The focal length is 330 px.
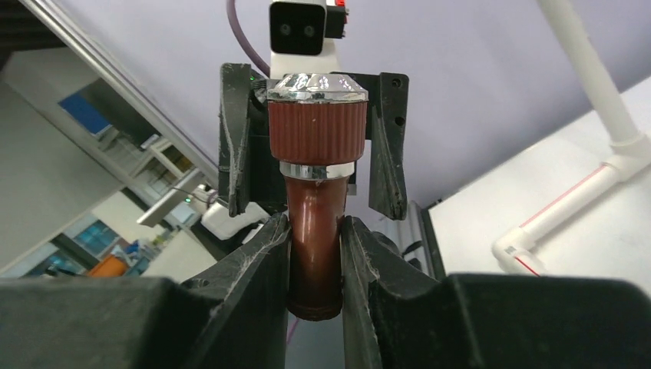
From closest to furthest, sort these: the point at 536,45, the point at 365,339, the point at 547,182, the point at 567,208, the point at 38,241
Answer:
1. the point at 365,339
2. the point at 567,208
3. the point at 547,182
4. the point at 536,45
5. the point at 38,241

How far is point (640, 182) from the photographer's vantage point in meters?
0.393

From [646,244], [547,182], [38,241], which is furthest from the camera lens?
[38,241]

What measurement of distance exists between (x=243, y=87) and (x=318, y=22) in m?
0.077

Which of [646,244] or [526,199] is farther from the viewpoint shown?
[526,199]

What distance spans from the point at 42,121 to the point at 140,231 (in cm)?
113.1

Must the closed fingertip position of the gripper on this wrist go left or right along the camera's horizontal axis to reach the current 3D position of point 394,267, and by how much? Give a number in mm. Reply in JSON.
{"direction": "right", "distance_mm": 21}

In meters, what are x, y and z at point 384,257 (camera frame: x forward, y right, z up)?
(0.095, 0.018, -0.021)

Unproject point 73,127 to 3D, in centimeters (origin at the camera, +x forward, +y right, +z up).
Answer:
(261.4, -199.3, 43.9)

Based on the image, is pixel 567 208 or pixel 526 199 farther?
pixel 526 199

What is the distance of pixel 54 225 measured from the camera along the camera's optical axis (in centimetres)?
240.8

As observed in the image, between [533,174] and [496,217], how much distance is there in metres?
0.095

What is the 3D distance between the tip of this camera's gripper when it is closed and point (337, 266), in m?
0.031

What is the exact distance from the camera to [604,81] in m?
0.364

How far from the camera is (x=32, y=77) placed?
8.283 ft

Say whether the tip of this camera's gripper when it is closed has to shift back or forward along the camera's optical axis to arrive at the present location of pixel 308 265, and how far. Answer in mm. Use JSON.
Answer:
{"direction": "back", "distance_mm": 31}

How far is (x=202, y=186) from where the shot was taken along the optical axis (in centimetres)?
101.0

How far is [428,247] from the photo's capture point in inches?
23.21

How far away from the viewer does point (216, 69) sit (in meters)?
0.643

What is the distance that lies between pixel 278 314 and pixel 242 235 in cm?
49.4

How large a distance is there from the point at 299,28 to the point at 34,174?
304.9 centimetres

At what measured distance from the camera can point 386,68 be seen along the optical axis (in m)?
0.612

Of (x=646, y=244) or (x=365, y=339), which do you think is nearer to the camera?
(x=365, y=339)

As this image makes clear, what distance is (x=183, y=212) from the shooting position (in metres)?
2.987

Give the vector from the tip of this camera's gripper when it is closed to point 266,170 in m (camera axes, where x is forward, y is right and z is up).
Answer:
(0.093, -0.039, 0.028)

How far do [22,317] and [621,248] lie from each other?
479 millimetres

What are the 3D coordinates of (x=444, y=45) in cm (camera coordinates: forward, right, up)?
(58.1, 21.4, 24.2)
